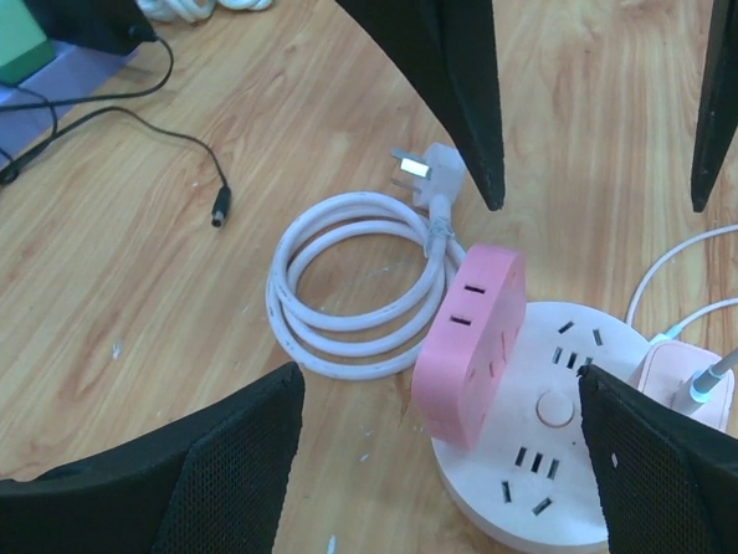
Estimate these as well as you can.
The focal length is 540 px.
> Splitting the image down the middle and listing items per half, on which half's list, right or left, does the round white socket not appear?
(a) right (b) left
b
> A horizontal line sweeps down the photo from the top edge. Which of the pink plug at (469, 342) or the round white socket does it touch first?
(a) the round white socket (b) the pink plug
b
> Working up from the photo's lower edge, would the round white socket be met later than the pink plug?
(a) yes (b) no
b
